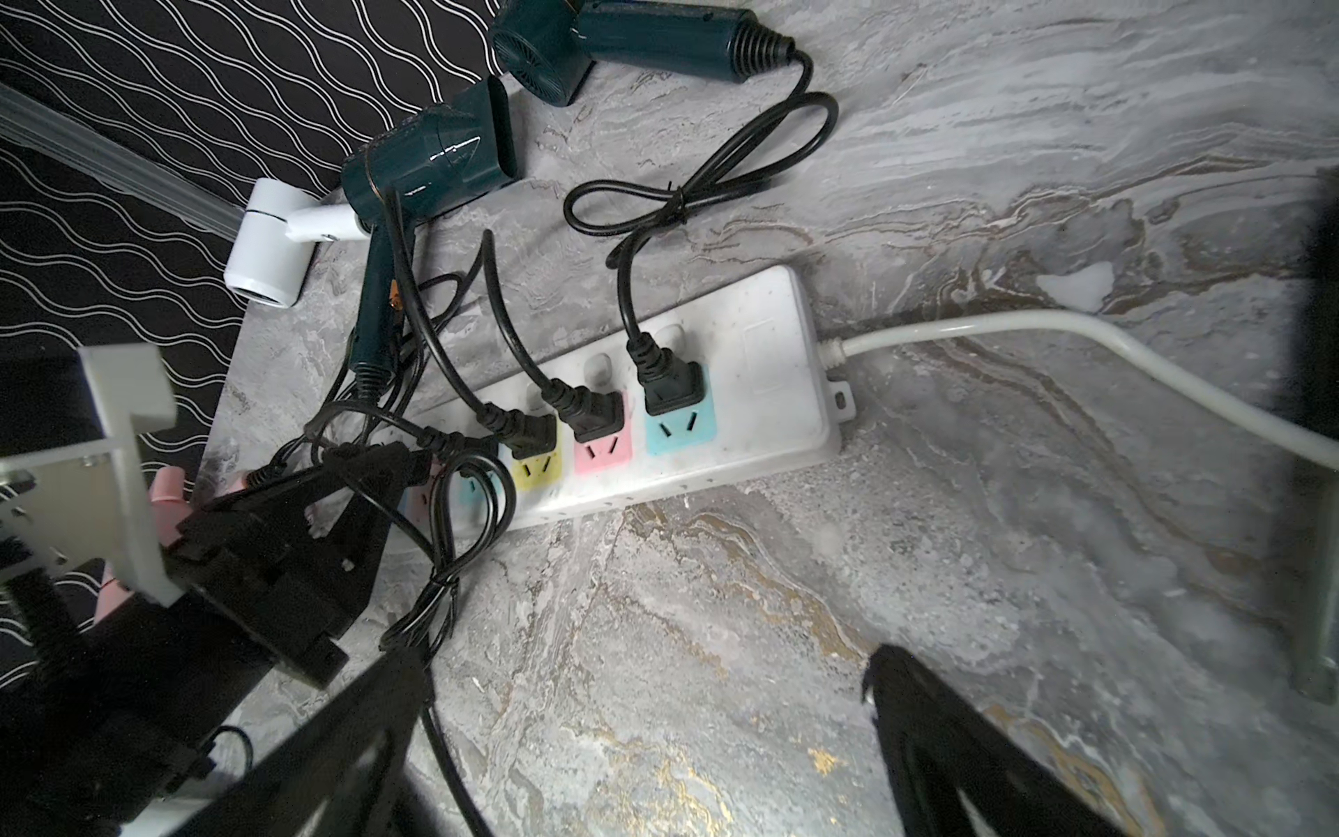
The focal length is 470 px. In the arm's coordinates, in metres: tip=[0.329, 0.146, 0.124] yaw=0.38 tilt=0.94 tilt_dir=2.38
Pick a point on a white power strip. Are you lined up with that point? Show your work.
White power strip: at (760, 363)
Where the gripper would land if it went straight down: (802, 644)
Error right in the picture ≈ 0.000 m
Error up in the picture ≈ 0.100 m
Picture right, in the arm's axes = (cos(yaw), sin(yaw)) = (cos(0.38), sin(0.38)) = (0.929, 0.371)
Picture up, in the arm's axes = (-sin(yaw), cos(yaw)) = (-0.371, 0.929)
Move = error right * picture right + error up * picture up = 0.000 * (0.929, 0.371) + 0.100 * (-0.371, 0.929) = (-0.037, 0.093) m
New position = tip + move = (0.329, 0.146) + (-0.037, 0.093) = (0.292, 0.239) m
Length of the move = sqrt((-0.037)^2 + 0.093^2) = 0.100 m
Lined up (within 0.02 m)? 0.100 >= 0.02, so no
